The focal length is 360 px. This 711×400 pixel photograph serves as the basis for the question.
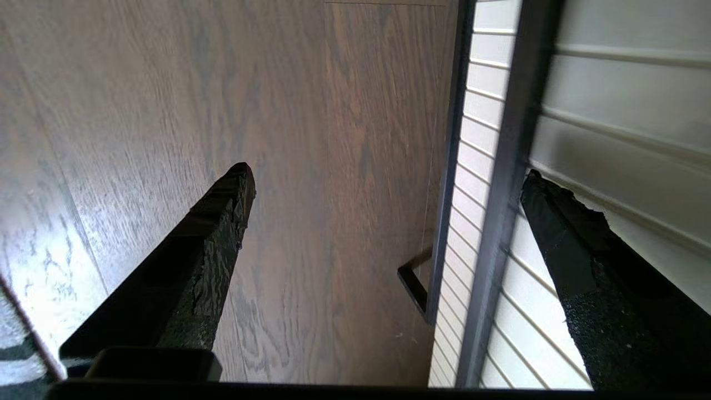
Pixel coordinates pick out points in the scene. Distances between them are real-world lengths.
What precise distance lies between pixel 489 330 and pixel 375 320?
0.905ft

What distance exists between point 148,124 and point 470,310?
34.4 centimetres

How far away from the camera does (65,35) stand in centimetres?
29.8

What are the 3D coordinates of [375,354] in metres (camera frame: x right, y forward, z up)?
(0.029, 0.571, -0.245)

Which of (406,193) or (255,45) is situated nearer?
(255,45)

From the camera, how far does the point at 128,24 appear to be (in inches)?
12.02

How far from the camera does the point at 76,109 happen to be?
322 mm

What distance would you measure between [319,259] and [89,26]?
329 mm

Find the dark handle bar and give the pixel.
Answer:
[513,166]

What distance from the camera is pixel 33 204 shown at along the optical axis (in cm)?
34.6

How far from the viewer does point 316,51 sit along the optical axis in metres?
0.36

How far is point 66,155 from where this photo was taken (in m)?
0.34

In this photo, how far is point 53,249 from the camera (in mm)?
368

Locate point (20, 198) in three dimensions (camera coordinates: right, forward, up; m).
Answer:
(-0.324, 0.340, 0.003)

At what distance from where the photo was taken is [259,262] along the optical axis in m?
0.44

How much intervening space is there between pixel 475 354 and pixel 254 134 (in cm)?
29.8

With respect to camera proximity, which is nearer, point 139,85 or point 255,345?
point 139,85

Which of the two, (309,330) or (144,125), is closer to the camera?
(144,125)
